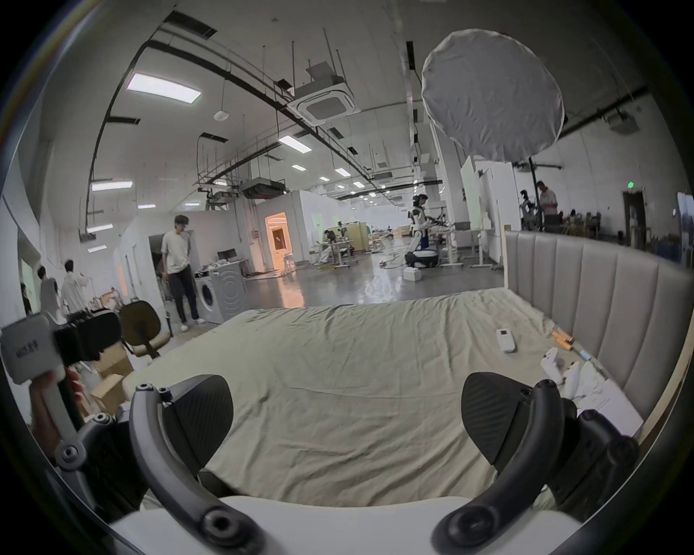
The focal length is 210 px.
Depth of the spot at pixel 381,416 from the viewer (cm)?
43.4cm.

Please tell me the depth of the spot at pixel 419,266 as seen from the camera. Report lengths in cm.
I'd estimate 397.0cm.

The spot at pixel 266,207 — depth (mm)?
It's 7530mm away.

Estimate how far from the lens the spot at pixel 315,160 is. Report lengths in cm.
The depth is 718.3cm.

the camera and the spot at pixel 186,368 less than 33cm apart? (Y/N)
N

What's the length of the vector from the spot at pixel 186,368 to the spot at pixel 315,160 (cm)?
Approximately 819.9cm.

